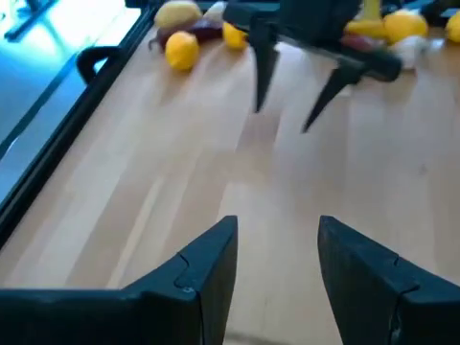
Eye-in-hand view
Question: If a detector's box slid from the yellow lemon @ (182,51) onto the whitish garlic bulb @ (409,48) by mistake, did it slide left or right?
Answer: right

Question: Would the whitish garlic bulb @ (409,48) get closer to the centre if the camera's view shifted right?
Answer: yes

